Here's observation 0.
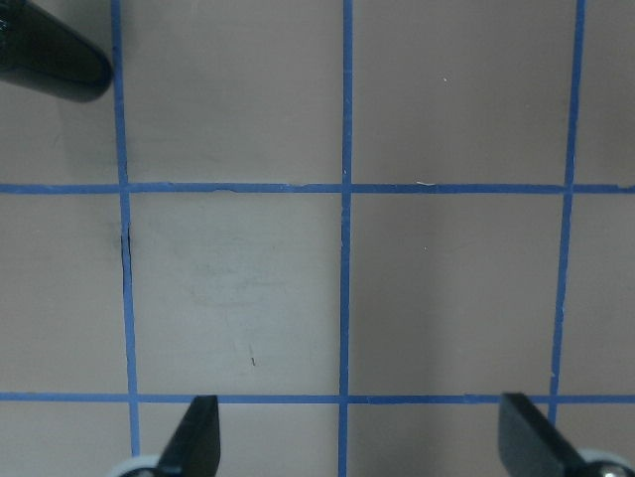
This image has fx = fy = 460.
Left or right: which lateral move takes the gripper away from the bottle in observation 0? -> right
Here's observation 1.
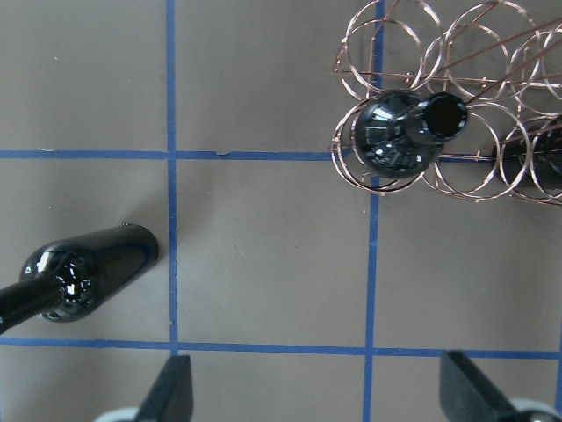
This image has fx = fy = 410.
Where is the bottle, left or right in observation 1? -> left
